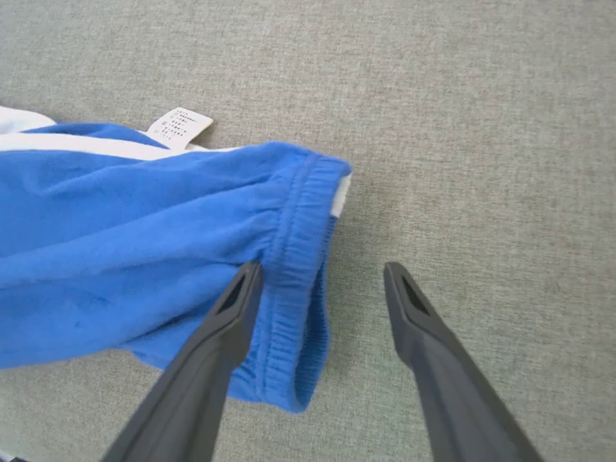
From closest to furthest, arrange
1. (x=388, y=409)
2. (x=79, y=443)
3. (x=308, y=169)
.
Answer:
(x=308, y=169) < (x=388, y=409) < (x=79, y=443)

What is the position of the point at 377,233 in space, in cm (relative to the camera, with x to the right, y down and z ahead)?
(3.4, 0.1, 15.2)

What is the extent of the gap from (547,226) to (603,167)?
41mm

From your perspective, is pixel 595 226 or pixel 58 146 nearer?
pixel 595 226

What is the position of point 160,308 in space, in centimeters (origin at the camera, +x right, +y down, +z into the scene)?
(-6.3, 3.3, 13.9)

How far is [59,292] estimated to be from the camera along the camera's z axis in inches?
6.14

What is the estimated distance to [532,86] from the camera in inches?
5.96

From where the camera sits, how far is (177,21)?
0.198m

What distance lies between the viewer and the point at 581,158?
0.141 metres

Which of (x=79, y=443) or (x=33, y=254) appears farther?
(x=79, y=443)

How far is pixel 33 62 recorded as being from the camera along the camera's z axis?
0.215m

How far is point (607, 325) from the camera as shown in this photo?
0.131 metres

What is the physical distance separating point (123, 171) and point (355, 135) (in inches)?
4.40

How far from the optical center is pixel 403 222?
0.495 ft

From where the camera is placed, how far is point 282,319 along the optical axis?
0.120 m

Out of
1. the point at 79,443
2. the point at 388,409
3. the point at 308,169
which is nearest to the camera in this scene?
the point at 308,169

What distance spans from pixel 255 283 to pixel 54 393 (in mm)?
182

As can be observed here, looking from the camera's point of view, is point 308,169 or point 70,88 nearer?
point 308,169

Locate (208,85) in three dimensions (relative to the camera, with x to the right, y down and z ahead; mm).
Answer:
(-56, -83, 182)

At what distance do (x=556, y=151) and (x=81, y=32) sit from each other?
0.296m

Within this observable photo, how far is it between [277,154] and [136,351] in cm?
11.3

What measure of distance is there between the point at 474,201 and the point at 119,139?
7.12 inches

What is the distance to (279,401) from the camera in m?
0.126
